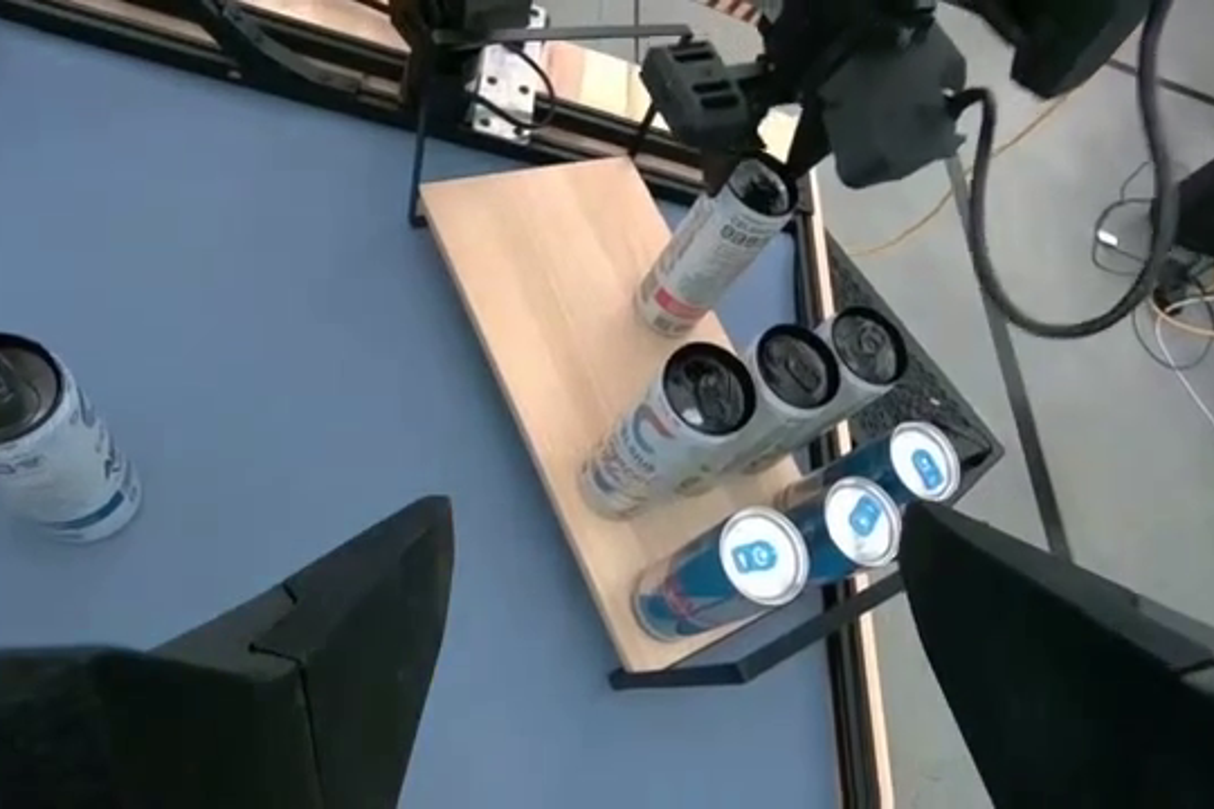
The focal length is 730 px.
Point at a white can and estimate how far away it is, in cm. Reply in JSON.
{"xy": [727, 232], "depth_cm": 47.6}
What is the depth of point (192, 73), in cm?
57.8
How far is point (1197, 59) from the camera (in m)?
3.155
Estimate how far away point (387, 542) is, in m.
0.086
